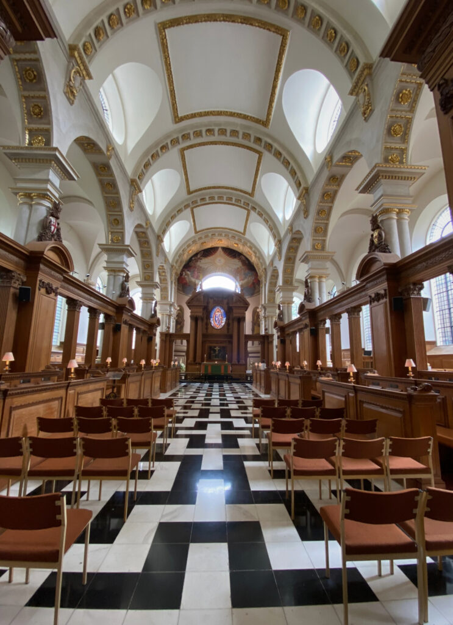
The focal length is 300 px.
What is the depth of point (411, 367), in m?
6.367
